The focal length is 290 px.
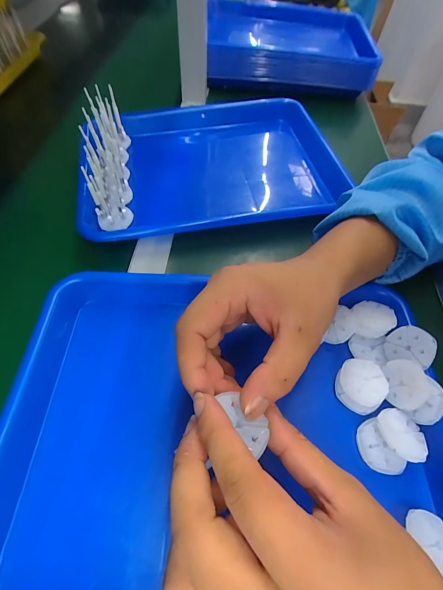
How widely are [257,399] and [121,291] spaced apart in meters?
0.177

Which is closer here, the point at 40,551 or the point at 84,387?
the point at 40,551

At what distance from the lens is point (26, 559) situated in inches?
7.39

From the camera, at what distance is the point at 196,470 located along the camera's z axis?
0.449 feet

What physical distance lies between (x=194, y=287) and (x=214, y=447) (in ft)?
0.529

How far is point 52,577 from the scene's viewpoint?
0.590 feet

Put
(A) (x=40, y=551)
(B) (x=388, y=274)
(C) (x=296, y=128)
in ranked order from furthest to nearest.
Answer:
(C) (x=296, y=128) → (B) (x=388, y=274) → (A) (x=40, y=551)

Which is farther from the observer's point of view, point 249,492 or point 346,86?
point 346,86

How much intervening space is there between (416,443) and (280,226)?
0.811 ft

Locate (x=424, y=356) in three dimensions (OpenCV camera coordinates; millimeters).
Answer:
(165, 50, 235)

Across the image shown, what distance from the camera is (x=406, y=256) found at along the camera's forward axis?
26.4 cm

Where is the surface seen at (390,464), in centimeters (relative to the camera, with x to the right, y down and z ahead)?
(12.6, 12.6, 21.5)

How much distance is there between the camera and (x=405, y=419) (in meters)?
0.230

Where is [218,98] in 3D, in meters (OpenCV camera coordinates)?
(-0.006, -0.379, 0.558)

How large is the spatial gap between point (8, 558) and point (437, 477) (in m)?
0.302

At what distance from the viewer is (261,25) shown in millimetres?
578

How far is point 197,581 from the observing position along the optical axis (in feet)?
0.372

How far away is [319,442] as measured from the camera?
0.812 ft

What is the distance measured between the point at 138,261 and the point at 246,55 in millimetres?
414

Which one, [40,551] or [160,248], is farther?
[160,248]

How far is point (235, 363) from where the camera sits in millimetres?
230

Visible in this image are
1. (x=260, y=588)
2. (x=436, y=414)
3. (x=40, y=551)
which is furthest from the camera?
(x=436, y=414)

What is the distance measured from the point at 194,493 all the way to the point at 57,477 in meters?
0.161
